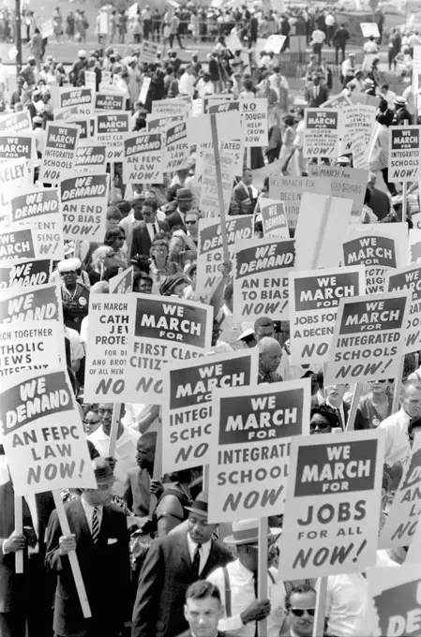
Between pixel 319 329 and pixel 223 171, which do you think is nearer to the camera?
pixel 319 329

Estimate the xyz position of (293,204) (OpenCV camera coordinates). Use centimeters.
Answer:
(92, -127, 1648)

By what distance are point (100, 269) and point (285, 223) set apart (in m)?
1.94

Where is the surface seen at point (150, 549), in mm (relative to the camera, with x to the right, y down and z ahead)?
(-316, 1218, 7770)

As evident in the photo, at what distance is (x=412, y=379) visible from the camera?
10.6 meters

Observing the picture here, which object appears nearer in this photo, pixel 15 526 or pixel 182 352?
pixel 15 526

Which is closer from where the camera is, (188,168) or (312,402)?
(312,402)

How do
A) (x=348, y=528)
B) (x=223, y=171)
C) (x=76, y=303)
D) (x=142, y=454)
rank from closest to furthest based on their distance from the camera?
(x=348, y=528)
(x=142, y=454)
(x=76, y=303)
(x=223, y=171)

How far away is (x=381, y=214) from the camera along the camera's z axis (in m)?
19.1

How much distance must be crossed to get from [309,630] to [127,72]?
28.3 meters

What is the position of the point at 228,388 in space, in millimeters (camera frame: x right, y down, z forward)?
(94, 369, 7785)

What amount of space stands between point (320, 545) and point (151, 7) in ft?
166

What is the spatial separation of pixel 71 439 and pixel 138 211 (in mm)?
9240

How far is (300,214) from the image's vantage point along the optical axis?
13836mm

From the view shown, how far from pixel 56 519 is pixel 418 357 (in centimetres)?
554

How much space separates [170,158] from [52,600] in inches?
463

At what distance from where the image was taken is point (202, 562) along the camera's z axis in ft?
25.6

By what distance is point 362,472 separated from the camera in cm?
740

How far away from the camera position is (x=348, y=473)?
7363 millimetres

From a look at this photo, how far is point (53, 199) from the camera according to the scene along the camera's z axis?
14.5 metres

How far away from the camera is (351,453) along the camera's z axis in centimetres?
736

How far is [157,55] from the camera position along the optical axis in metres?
41.6

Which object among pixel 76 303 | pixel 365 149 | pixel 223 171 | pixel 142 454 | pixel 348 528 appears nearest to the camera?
pixel 348 528
